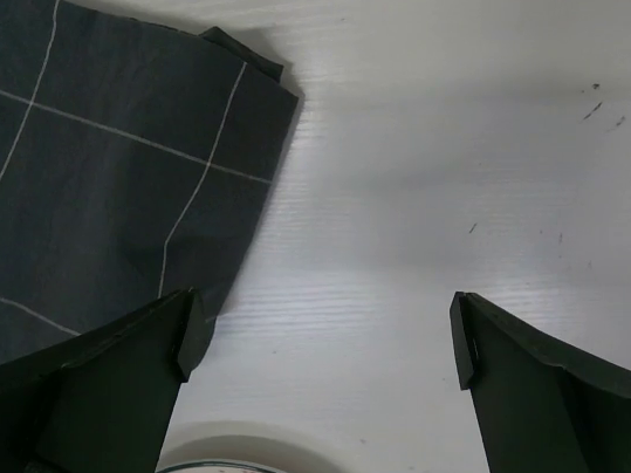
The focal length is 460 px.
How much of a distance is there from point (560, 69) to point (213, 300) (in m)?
0.214

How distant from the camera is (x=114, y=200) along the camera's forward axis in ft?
0.681

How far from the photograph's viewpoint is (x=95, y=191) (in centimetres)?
20.9

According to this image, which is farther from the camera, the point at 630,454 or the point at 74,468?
the point at 74,468

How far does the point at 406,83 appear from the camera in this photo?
222mm

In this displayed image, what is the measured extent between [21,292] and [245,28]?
0.524ft

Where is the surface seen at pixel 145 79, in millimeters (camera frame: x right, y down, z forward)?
(-76, -70, 210)

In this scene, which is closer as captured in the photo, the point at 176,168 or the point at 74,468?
the point at 74,468

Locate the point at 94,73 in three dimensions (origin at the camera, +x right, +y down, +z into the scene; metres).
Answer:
(-0.100, -0.074, 0.214)

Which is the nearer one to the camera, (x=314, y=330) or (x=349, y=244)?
(x=349, y=244)

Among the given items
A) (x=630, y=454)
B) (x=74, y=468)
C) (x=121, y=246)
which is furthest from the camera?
(x=121, y=246)

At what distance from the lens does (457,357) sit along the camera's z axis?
14.9 cm

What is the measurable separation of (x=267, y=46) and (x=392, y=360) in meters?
0.186

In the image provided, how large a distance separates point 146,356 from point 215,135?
0.393 ft

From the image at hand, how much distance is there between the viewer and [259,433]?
1.012ft

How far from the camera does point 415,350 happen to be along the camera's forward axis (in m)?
0.268

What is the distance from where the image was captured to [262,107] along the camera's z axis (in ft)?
0.716

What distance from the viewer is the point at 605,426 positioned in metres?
0.062

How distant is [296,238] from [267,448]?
15.6 cm

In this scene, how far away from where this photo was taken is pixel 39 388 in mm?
78

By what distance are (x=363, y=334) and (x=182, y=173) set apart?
0.137m

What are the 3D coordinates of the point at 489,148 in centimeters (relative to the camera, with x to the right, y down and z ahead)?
(8.8, -4.4, 22.6)

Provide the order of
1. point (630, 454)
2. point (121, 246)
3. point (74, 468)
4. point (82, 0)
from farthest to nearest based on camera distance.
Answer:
1. point (82, 0)
2. point (121, 246)
3. point (74, 468)
4. point (630, 454)
